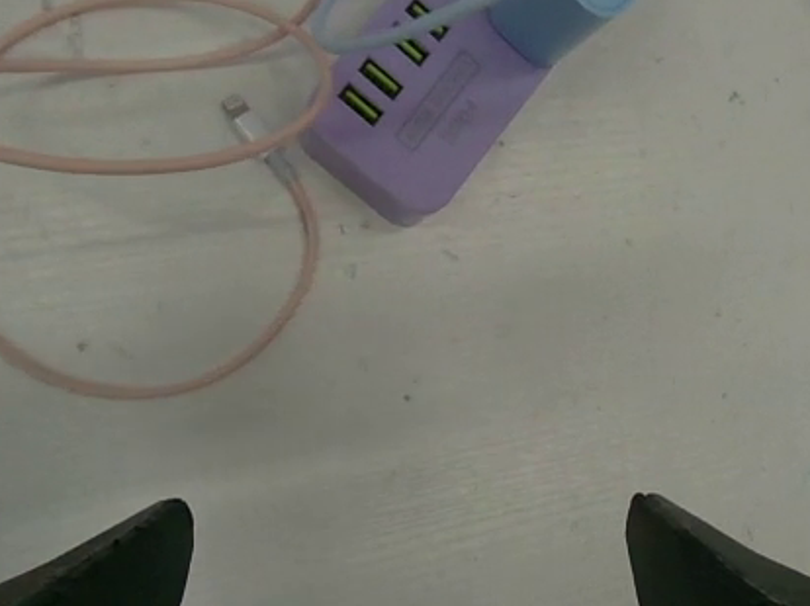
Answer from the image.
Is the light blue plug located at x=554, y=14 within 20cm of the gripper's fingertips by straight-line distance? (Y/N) Y.
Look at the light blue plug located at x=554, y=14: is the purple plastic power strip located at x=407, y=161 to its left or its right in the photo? Left.
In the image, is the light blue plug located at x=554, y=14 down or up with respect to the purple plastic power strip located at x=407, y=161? Up.
